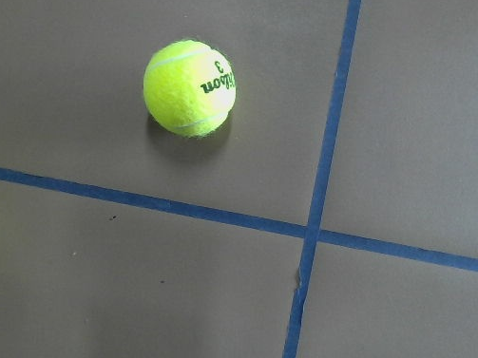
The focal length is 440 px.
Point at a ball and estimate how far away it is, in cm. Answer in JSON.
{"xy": [189, 78], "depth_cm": 29.7}
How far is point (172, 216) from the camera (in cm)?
35.6
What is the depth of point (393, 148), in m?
0.36
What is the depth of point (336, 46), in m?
0.36
